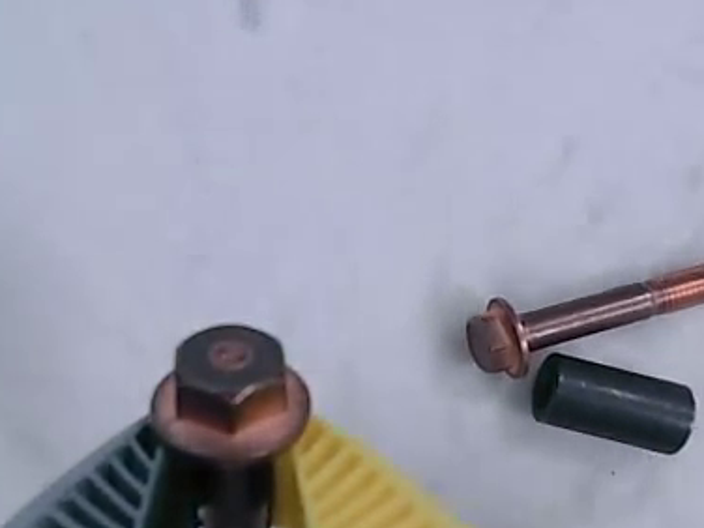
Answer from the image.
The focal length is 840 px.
Kindly provide the distance between the black sleeve seen at (611, 403) and the copper bolt seen at (231, 390). Reply in plain English. Answer: roughly 13.1 centimeters
whats closer to the camera the black sleeve or the copper bolt
Reply in plain English. Answer: I'd say the copper bolt.
How wide is the black sleeve, for grasping purposes? Reply in plain English. Answer: Close to 1.8 centimeters.
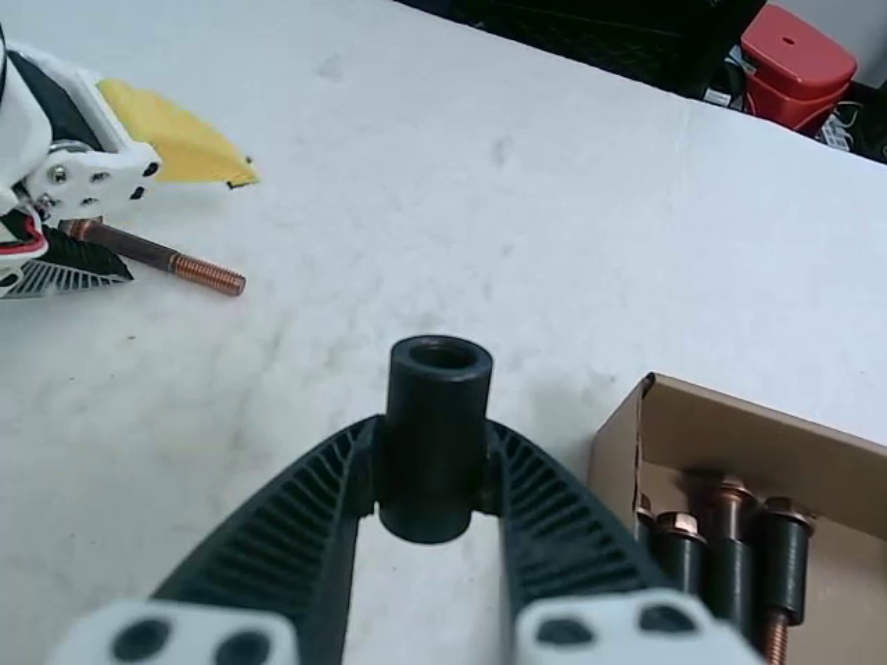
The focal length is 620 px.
Kindly provide the distance between the black sleeve seen at (437, 431) and the bolted sleeves seen at (721, 549). Reply in plain English. Answer: roughly 15.6 centimeters
whats closer to the camera the bolted sleeves or the black sleeve
Reply in plain English. Answer: I'd say the black sleeve.
